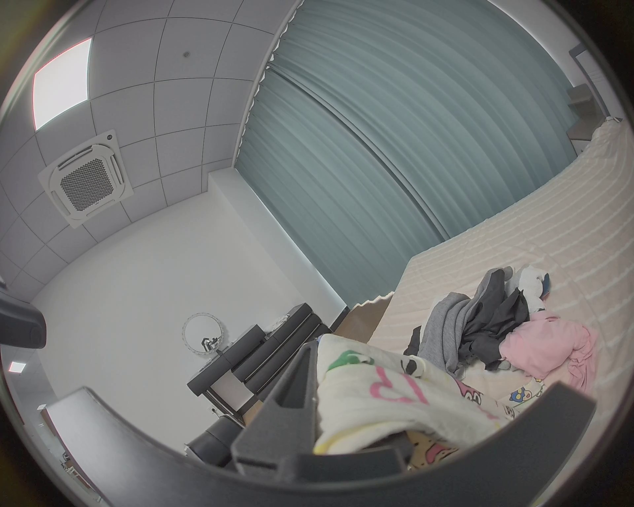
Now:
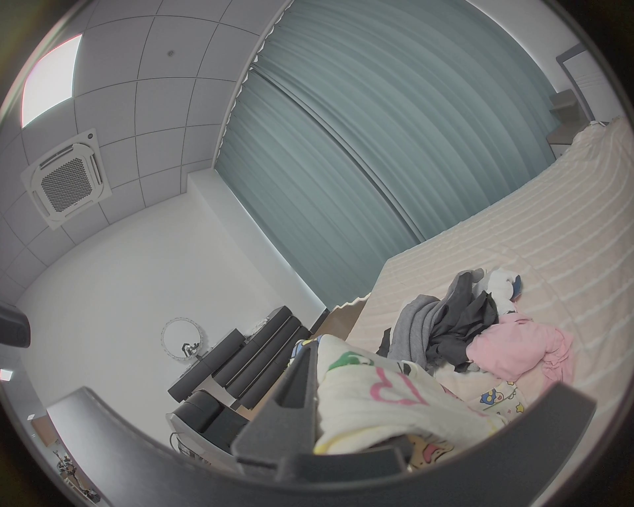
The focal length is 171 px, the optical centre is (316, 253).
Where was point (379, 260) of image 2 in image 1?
[402, 258]
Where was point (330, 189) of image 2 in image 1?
[352, 185]
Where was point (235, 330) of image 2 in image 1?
[255, 326]
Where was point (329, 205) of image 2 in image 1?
[351, 202]
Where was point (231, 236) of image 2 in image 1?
[253, 233]
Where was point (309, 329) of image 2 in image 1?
[329, 327]
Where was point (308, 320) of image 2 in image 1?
[329, 317]
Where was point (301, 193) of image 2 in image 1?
[323, 190]
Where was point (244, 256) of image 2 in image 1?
[266, 254]
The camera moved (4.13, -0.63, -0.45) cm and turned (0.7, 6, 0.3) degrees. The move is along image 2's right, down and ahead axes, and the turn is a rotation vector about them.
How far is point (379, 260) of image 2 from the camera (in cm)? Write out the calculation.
In image 1: (402, 258)
Lens distortion: small
Corrected for the turn = (402, 258) rotated by (-0.7, -6, -0.3) degrees = (381, 259)
Parallax in x = 381 − 379 = 2 px, too small to triangulate
Depth by eye ≈ 161.9 cm
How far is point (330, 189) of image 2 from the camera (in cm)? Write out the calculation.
In image 1: (352, 185)
Lens distortion: small
Corrected for the turn = (352, 185) rotated by (-0.7, -6, -0.3) degrees = (333, 188)
Parallax in x = 333 − 330 = 3 px, too small to triangulate
Depth by eye ≈ 153.2 cm
